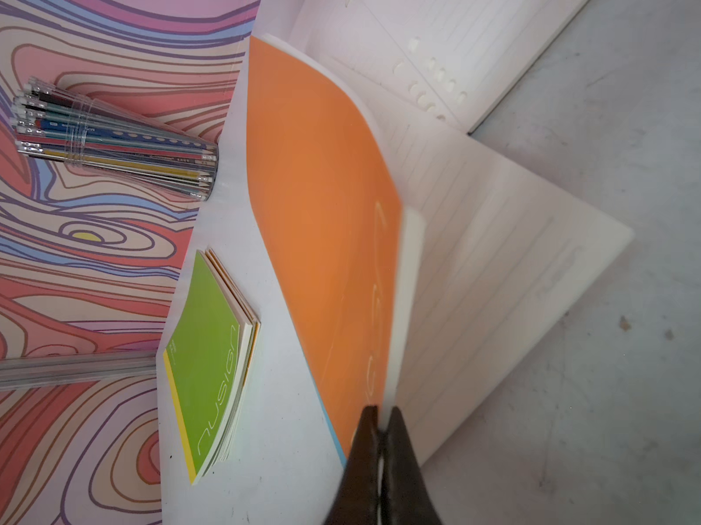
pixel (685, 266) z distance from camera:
70 mm
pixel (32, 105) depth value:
349 mm
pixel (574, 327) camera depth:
88 mm
